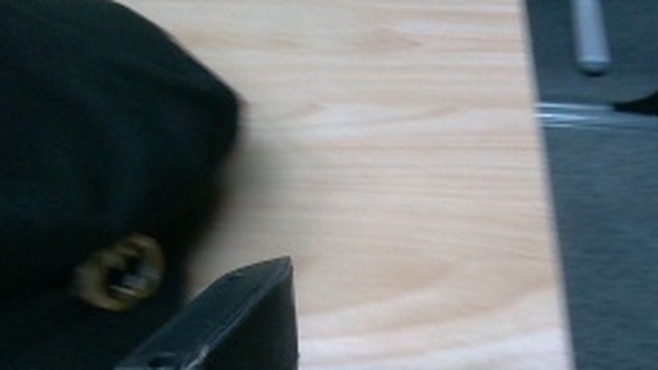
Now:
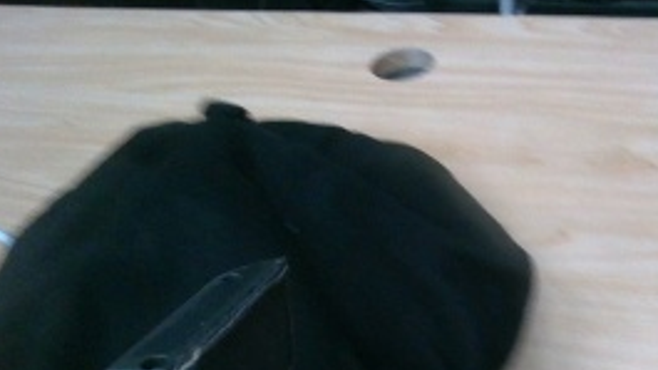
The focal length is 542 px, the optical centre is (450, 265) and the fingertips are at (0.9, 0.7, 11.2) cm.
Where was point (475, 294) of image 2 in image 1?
[146, 113]
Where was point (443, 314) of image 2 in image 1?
[99, 132]
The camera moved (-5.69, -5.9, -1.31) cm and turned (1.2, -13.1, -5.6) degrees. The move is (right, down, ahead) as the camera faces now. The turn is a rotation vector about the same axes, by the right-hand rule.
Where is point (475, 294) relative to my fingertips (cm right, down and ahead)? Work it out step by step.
In image 1: (146, 113)
Lens distortion: small
Corrected for the turn = (146, 113) rotated by (-1.2, 13.1, 5.6) degrees = (307, 118)
Disparity in y = 118 - 294 = -176 px
Pixels from centre = 118 - 265 = -147 px
Depth = (focal length * move down - pixels from centre * move ahead) / disparity = (542 * (-5.9) - (-147) * (-1.31)) / (-176) = (-3197.8 - 192.57) / (-176) = -3390.37 / (-176) = 19.3 cm
Right of the camera = (x - centre x) * depth / focal length = (475 - 450) * 19.3 / 542 = 0.9 cm
Down from the camera = (y - centre y) * depth / focal length = (294 - 265) * 19.3 / 542 = 1.0 cm
From the fingertips = (right, down, depth) - fingertips = (0.9, 1.0, 19.3) - (0.9, 0.7, 11.2) = (0.0, 0.3, 8.1) cm
Between the fingers? no
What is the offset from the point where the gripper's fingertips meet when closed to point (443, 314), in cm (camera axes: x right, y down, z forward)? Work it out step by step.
In image 1: (99, 132)
Lens distortion: small
Corrected for the turn = (99, 132) rotated by (-1.2, 13.1, 5.6) degrees = (268, 133)
Disparity in y = 133 - 314 = -181 px
Pixels from centre = 133 - 265 = -132 px
Depth = (focal length * move down - pixels from centre * move ahead) / disparity = (542 * (-5.9) - (-132) * (-1.31)) / (-181) = (-3197.8 - 172.92) / (-181) = -3370.72 / (-181) = 18.6 cm
Right of the camera = (x - centre x) * depth / focal length = (443 - 450) * 18.6 / 542 = -0.2 cm
Down from the camera = (y - centre y) * depth / focal length = (314 - 265) * 18.6 / 542 = 1.7 cm
From the fingertips = (right, down, depth) - fingertips = (-0.2, 1.7, 18.6) - (0.9, 0.7, 11.2) = (-1.1, 1.0, 7.4) cm
Between the fingers? no
